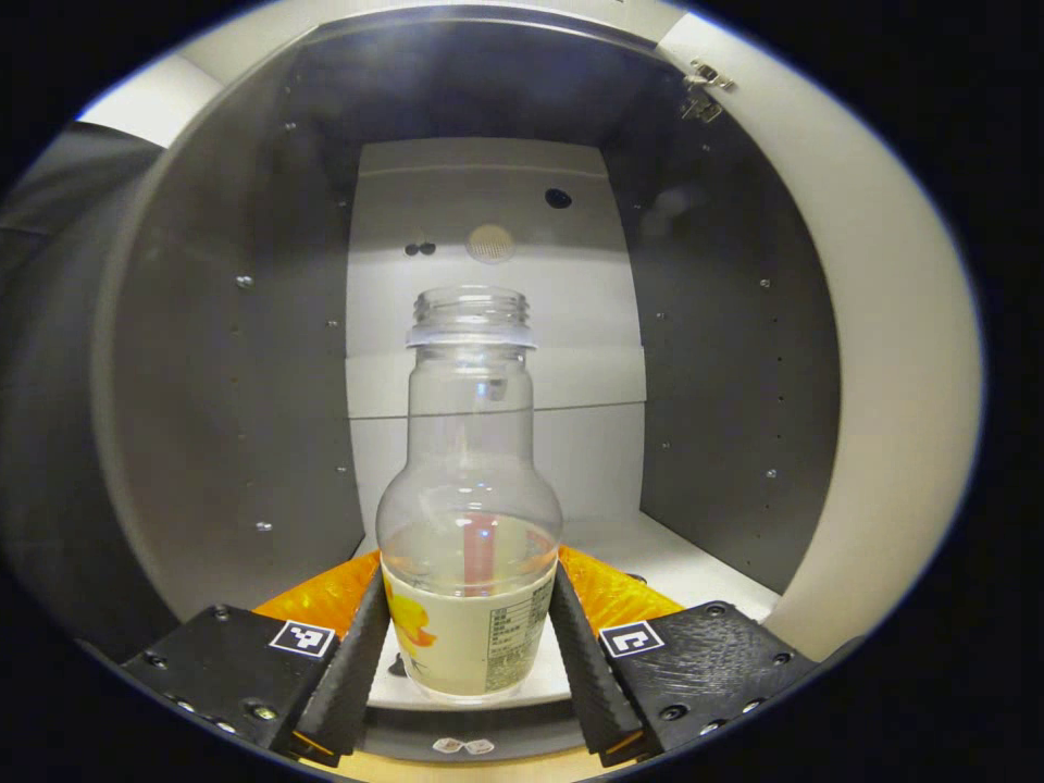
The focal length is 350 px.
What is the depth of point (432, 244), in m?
0.35
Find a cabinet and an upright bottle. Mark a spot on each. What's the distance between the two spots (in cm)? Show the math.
Cabinet: pixel (221, 359), depth: about 14.7 cm
Upright bottle: pixel (469, 511), depth: about 9.2 cm
Gap in the image plane: about 14.6 cm
Depth gap = 14.7 - 9.2 = 5.5 cm
Total distance = sqrt(gap in the image plane^2 + depth gap^2) = sqrt(14.6^2 + 5.5^2) = 15.6 cm
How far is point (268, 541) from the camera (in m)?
0.17
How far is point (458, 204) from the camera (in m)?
0.35
